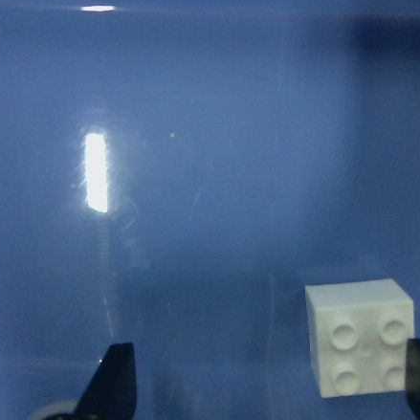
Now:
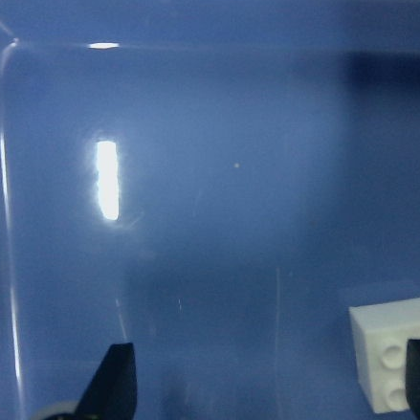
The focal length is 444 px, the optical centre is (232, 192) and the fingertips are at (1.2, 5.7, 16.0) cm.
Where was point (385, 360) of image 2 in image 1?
[335, 340]
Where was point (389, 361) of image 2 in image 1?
[340, 341]
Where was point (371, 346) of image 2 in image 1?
[321, 326]
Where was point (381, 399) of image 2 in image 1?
[329, 382]
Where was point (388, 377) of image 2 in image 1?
[338, 359]
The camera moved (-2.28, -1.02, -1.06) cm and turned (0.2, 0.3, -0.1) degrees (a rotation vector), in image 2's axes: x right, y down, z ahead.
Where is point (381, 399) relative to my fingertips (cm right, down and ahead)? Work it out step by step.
Same point in image 1: (329, 382)
Lens distortion: small
Without the rotation = (329, 382) rotated by (-0.2, -0.3, 0.1) degrees = (326, 384)
Parallax in x = 326 - 381 = -55 px
Pixels from centre = 326 - 232 = 94 px
Depth = (focal length * move right - pixels from centre * move ahead) / parallax = (444 * (-2.28) - 94 * (-1.06)) / (-55) = (-1012.32 - (-99.64)) / (-55) = -912.68 / (-55) = 16.6 cm
Right of the camera = (x - centre x) * depth / focal length = (381 - 232) * 16.6 / 444 = 5.6 cm
Down from the camera = (y - centre y) * depth / focal length = (399 - 192) * 16.6 / 444 = 7.7 cm
Offset = (right, down, depth) - fingertips = (5.6, 7.7, 16.6) - (1.2, 5.7, 16.0) = (4.4, 2.0, 0.6) cm
Between the fingers? no
